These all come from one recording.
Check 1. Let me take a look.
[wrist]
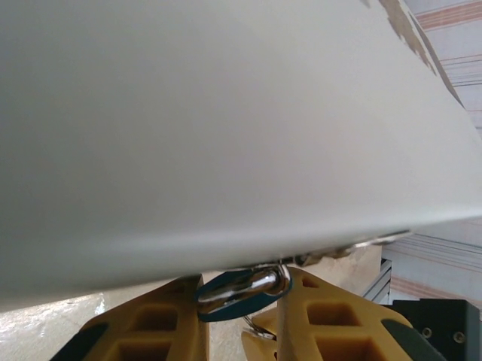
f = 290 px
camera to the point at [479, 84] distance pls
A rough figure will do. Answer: 49 centimetres from the camera.
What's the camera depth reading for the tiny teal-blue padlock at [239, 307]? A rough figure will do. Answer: 7 centimetres.
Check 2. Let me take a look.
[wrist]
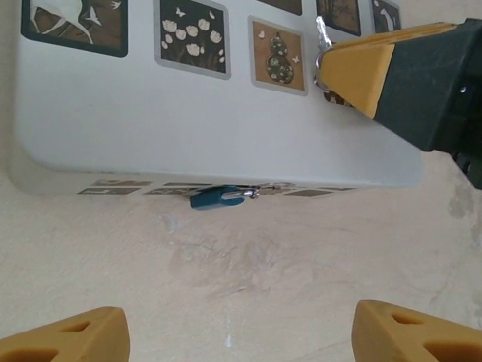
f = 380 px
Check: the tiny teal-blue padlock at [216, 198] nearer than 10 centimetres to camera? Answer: no
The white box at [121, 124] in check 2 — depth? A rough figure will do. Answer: I'd estimate 15 centimetres.
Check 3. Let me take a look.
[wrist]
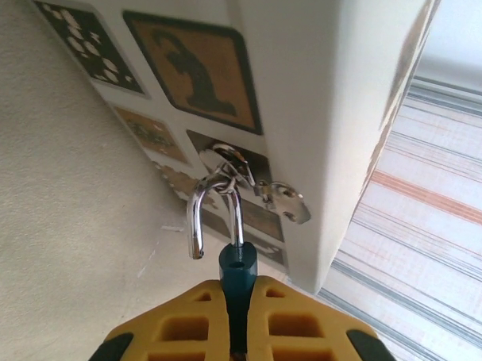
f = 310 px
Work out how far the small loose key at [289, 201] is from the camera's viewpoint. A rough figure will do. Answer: The camera is 9 centimetres from the small loose key at [289, 201].
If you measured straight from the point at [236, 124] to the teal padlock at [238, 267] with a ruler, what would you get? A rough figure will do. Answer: Straight line: 4 centimetres.
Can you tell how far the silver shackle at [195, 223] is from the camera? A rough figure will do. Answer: Maybe 8 centimetres.
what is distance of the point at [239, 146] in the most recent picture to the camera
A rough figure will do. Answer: 8 centimetres or so.
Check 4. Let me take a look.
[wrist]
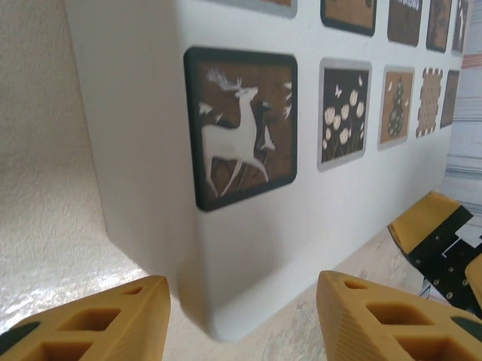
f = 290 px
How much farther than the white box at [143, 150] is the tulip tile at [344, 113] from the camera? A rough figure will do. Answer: Around 2 centimetres deeper.
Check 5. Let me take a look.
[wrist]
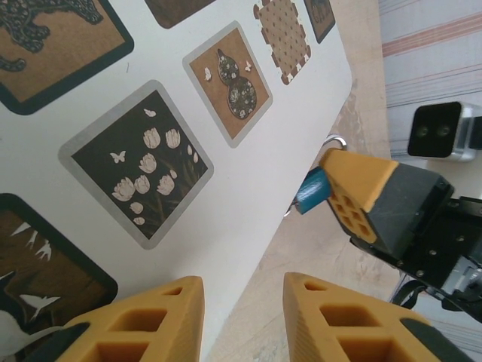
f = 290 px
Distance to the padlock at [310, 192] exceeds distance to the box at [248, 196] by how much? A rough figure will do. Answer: Roughly 6 centimetres farther from the camera.
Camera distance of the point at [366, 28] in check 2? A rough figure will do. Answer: Depth: 25 centimetres.
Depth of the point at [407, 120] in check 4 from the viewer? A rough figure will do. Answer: 16 centimetres.
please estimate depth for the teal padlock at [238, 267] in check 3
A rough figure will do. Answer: I'd say 8 centimetres.
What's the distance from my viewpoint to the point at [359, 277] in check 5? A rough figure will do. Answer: Its depth is about 44 centimetres.
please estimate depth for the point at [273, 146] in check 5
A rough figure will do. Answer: 14 centimetres from the camera.
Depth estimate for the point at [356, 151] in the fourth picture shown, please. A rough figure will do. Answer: It's roughly 12 centimetres from the lens.
